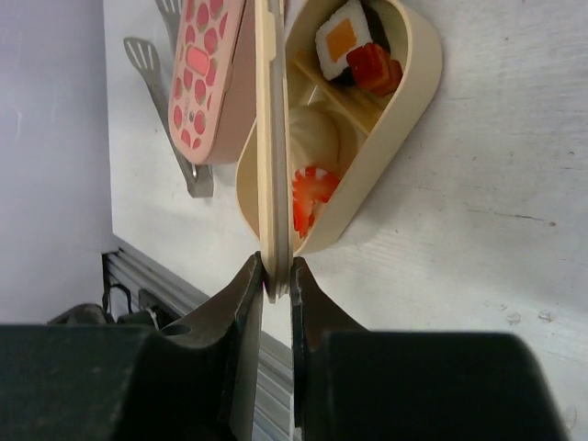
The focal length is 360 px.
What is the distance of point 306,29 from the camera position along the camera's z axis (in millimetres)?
245

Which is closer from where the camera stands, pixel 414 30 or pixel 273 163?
pixel 273 163

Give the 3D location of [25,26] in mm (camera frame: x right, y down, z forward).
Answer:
(-486, -361, 644)

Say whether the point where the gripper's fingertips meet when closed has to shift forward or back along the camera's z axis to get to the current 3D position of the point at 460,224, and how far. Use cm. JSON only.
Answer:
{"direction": "forward", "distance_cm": 6.3}

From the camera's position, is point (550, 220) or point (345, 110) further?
point (345, 110)

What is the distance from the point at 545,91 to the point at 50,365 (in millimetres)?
220

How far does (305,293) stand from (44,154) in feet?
2.584

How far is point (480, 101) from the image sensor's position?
19.9 centimetres

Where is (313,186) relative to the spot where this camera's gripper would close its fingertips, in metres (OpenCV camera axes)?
(0.020, -0.044, 0.106)

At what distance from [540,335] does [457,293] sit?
46 mm

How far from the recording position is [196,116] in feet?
1.127

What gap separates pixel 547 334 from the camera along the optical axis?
0.184 meters

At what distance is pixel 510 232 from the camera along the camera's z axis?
0.633 feet

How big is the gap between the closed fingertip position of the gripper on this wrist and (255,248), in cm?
22.7

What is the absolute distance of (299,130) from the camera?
0.832 feet

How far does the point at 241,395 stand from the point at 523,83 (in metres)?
0.199

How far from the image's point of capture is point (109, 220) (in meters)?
0.798

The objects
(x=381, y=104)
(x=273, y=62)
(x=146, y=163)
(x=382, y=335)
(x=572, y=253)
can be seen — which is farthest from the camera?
(x=146, y=163)

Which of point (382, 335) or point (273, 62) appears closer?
point (382, 335)

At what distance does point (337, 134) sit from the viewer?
0.266 m

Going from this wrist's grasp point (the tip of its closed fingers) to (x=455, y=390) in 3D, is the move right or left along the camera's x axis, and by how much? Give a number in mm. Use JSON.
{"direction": "right", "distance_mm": 20}

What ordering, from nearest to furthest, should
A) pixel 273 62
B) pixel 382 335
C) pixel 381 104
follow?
1. pixel 382 335
2. pixel 273 62
3. pixel 381 104

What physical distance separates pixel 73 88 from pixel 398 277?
752 millimetres

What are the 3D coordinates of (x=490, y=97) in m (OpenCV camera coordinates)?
(0.107, -0.070, 0.195)

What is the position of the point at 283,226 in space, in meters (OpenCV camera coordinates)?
(-0.004, 0.000, 0.132)

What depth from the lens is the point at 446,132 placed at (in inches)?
8.43

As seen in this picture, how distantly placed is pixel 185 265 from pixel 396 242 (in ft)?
1.130
